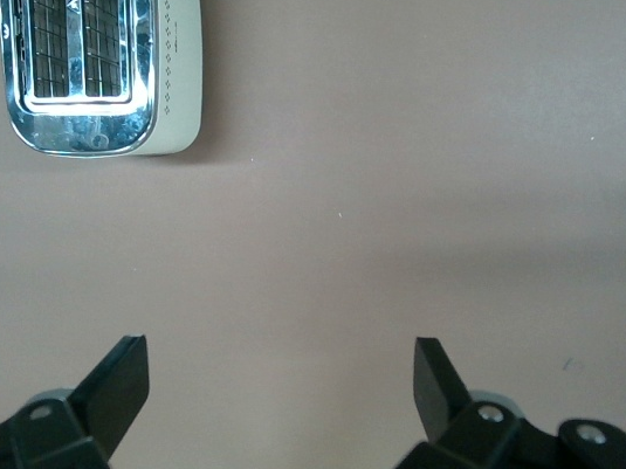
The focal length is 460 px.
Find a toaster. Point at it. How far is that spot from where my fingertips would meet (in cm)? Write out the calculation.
Where the fingertips would meet: at (280, 364), depth ≈ 16.4 cm
Toaster: at (101, 12), depth ≈ 45.4 cm
Forward = object depth - fingertip depth = 45.4 - 16.4 = 29.0 cm
Right of the fingertips ≈ -19.9 cm
Down from the fingertips ≈ -24.5 cm
Distance = √(forward² + right² + down²) = √(29.0² + (-19.9)² + (-24.5)²) = 42.9 cm
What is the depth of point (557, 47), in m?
0.575
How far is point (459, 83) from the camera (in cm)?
58.6
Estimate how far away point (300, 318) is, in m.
0.627
